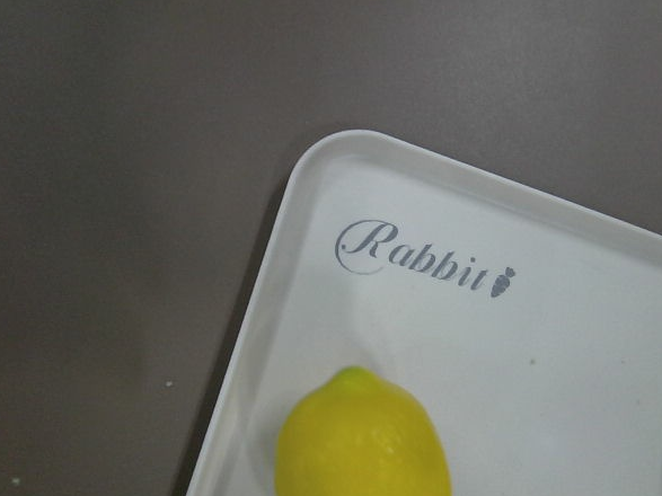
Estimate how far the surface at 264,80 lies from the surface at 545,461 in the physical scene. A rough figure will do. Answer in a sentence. The surface at 545,461 and the surface at 264,80 are 222 mm apart.
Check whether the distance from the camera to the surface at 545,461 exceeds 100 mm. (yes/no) yes
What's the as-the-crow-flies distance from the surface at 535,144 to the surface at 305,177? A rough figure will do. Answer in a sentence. The distance from the surface at 535,144 to the surface at 305,177 is 120 mm.
